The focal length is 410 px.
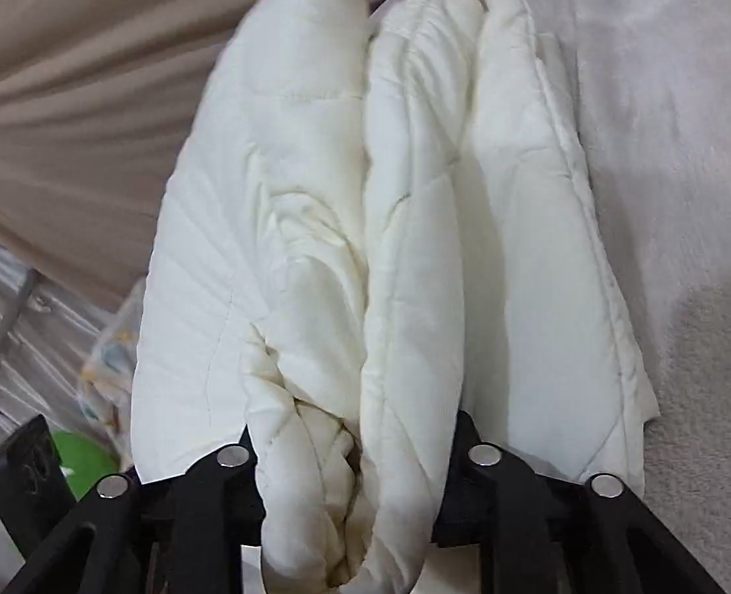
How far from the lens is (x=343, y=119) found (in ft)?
0.34

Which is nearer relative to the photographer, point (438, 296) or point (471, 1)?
point (438, 296)

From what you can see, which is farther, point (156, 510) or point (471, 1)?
point (471, 1)

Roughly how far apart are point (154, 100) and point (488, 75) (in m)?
0.54

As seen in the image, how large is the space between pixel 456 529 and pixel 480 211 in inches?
3.29

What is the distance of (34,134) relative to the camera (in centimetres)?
49.1

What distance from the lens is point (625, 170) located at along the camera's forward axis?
0.12 m

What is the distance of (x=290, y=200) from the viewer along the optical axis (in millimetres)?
103

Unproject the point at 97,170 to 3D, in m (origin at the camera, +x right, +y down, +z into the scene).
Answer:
(-0.494, -0.226, 0.604)

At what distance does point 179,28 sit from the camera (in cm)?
37.9

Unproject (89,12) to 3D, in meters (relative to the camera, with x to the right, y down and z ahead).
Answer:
(-0.347, -0.350, 0.324)

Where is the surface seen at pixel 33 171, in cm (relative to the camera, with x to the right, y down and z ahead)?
(-66.0, -23.8, 57.6)

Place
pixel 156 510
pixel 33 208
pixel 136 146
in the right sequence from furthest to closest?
pixel 33 208 > pixel 136 146 > pixel 156 510

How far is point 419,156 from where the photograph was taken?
0.10m

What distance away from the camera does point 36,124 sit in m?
0.47

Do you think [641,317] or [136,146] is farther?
[136,146]

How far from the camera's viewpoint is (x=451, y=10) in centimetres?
12.3

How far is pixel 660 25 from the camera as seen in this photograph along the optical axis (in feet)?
0.36

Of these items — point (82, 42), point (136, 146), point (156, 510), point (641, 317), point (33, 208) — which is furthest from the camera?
point (33, 208)

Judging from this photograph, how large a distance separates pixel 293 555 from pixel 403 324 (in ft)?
0.17

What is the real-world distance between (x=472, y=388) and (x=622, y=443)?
4.2 centimetres

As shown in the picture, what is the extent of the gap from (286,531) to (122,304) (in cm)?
108.6

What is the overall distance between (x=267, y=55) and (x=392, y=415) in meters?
0.11
